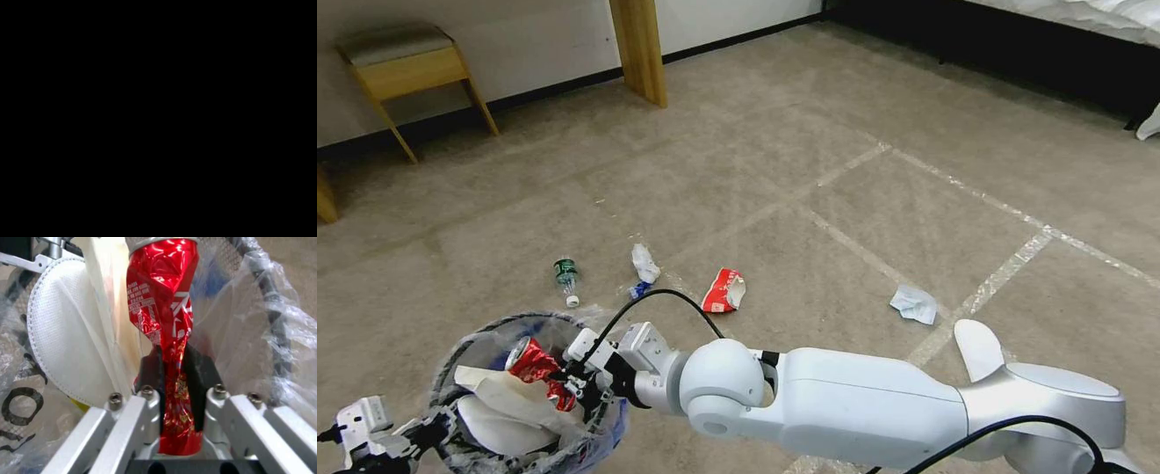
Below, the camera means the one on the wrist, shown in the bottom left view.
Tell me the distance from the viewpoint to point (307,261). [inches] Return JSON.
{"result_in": 33.8}

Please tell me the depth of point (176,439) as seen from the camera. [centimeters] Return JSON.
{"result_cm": 11.4}

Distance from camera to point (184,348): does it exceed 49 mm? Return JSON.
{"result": true}

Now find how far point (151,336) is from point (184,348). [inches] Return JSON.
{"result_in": 1.0}

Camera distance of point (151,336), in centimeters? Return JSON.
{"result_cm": 11.5}

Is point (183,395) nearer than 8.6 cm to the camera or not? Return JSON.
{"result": false}

